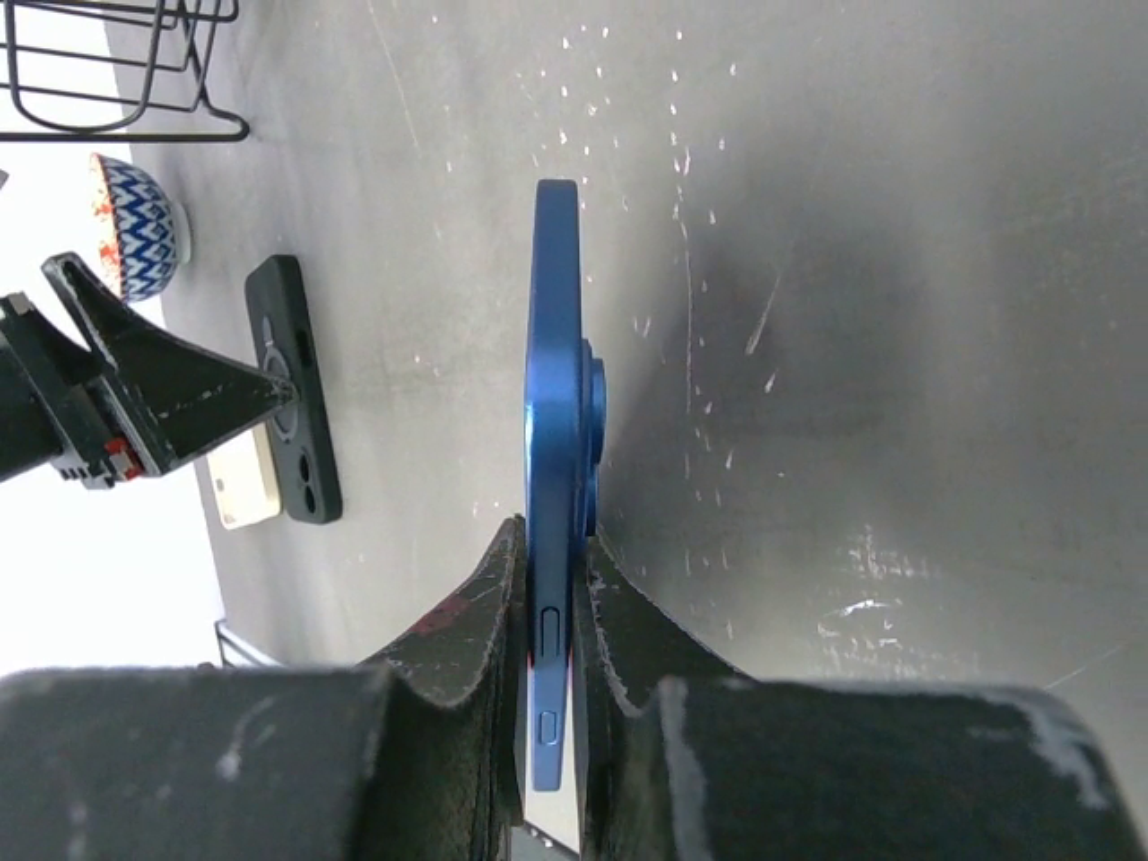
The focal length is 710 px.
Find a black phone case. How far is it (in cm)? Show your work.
Pixel: (277, 300)
Edges: (268, 258), (316, 523)
Size in the image = sqrt((316 - 268)**2 + (523 - 258)**2) = 269 px
Actual size ~ 14.9 cm
Depth = focal length * actual size / size in the image = 710 * 14.9 / 269 = 39.3 cm
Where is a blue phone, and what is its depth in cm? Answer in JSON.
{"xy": [564, 372], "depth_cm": 9.8}
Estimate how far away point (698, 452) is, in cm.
17.5
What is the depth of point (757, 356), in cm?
15.7
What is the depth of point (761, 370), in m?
0.157
